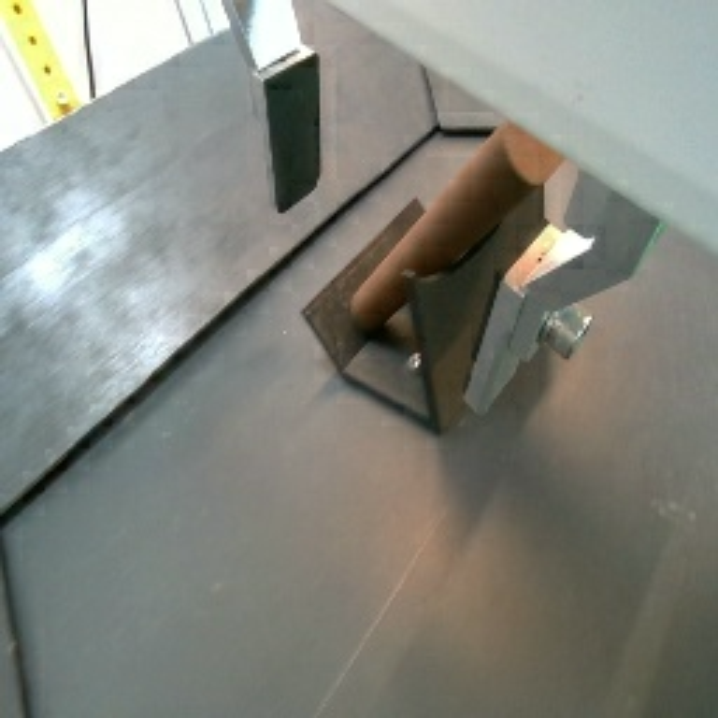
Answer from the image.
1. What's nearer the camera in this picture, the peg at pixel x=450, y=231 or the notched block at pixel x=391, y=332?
peg
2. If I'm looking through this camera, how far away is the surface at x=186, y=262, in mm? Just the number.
383
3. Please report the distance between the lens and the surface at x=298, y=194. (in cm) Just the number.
16
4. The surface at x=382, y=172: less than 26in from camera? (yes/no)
Yes.
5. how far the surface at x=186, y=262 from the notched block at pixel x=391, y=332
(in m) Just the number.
0.20
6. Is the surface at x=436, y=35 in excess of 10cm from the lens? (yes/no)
No.
